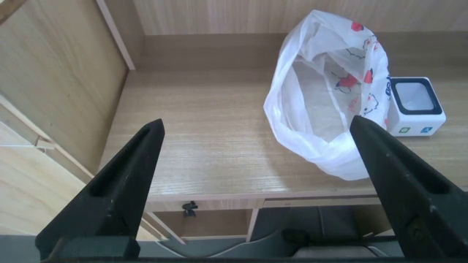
(1) Looking at the picture, what's the actual width of the bag? No need to be exact. Don't use digits.
Solution: Twenty-two centimetres
